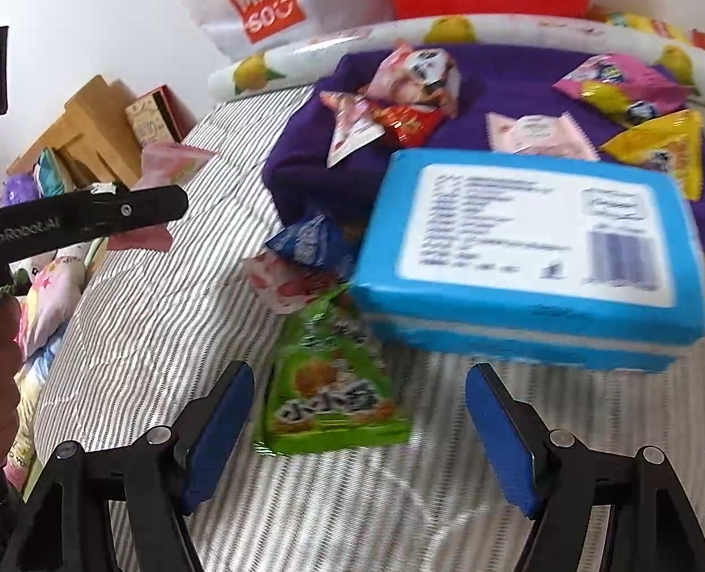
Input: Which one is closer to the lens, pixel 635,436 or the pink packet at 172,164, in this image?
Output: Pixel 635,436
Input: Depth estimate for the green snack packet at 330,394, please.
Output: 13.9 cm
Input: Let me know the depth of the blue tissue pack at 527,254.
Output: 12.0 cm
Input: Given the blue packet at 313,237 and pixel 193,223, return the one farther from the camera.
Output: Pixel 193,223
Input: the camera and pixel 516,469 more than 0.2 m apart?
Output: Nope
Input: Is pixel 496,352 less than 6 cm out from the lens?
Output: Nope
